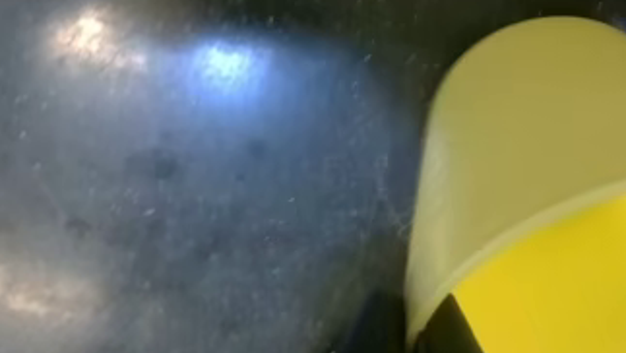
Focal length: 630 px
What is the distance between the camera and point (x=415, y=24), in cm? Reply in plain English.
Along the camera's viewing axis, point (x=415, y=24) is 14.4 centimetres out.
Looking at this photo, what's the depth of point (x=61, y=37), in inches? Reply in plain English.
From the viewpoint of this photo, point (x=61, y=37) is 5.3 inches away.
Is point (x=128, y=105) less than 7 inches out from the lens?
yes
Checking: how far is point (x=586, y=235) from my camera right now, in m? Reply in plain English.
The camera sees point (x=586, y=235) at a depth of 0.138 metres.
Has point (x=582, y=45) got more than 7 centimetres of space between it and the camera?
yes
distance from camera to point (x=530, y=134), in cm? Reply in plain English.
The estimated depth of point (x=530, y=134) from the camera is 9.3 centimetres.
